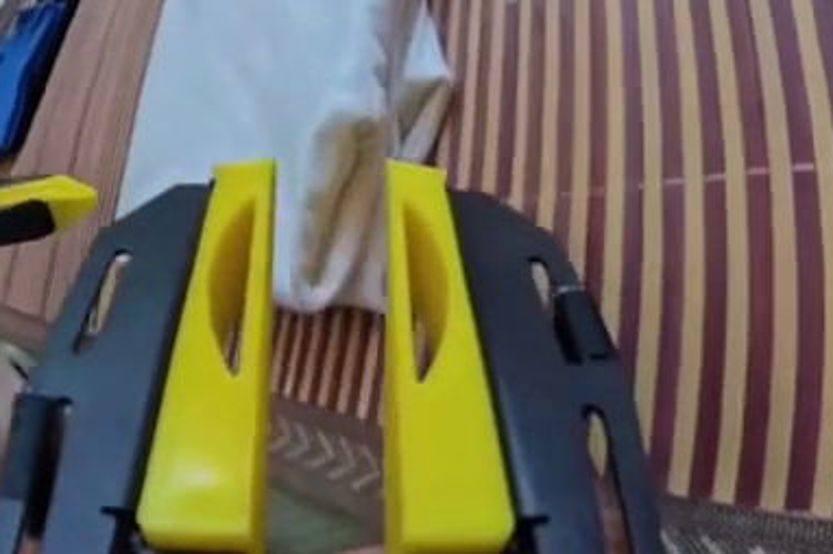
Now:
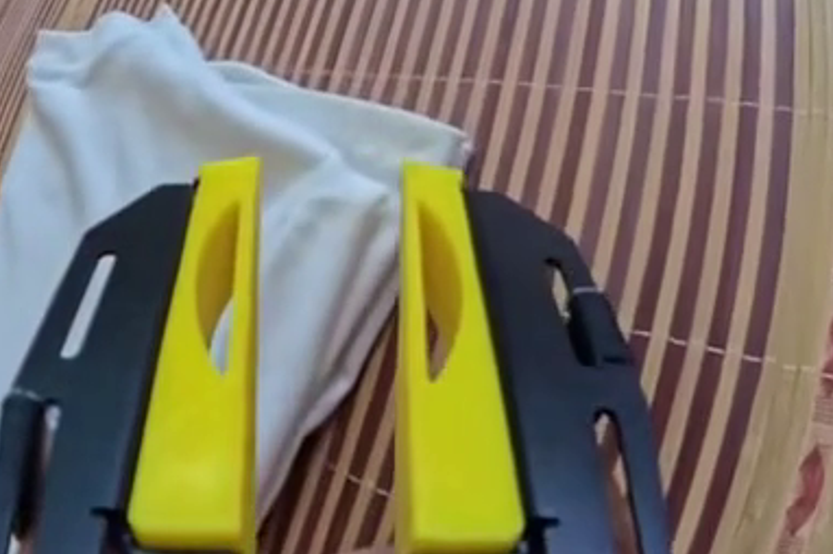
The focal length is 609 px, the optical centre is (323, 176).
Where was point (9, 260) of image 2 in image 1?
out of view
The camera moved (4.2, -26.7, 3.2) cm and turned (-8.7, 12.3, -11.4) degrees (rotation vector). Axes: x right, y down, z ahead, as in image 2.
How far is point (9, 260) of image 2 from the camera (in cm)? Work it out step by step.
Same point in image 1: out of view, so can't triangulate
Depth: about 32.7 cm
